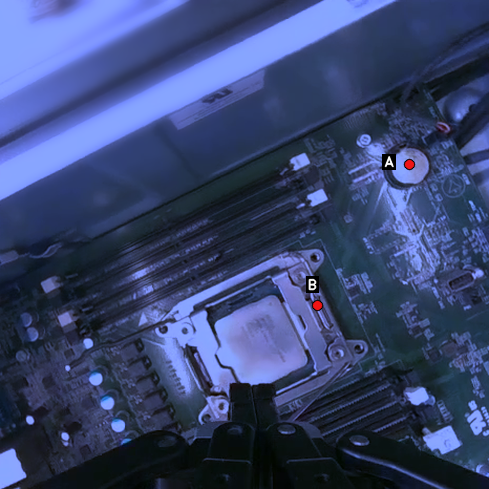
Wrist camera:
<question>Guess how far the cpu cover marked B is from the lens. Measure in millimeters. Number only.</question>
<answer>224</answer>
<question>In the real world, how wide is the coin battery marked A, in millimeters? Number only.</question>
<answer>24</answer>
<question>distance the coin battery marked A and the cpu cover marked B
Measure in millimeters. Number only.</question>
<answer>90</answer>
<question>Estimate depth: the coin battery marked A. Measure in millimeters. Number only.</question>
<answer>222</answer>
